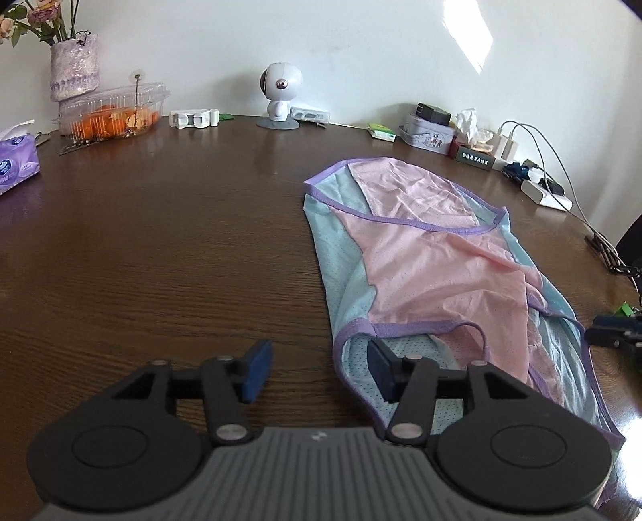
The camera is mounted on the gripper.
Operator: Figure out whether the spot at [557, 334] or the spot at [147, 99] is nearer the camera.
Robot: The spot at [557, 334]
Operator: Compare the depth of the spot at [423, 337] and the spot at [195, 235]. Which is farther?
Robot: The spot at [195, 235]
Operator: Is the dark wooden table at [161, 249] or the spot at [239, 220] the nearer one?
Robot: The dark wooden table at [161, 249]
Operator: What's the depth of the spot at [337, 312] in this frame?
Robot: Approx. 213mm
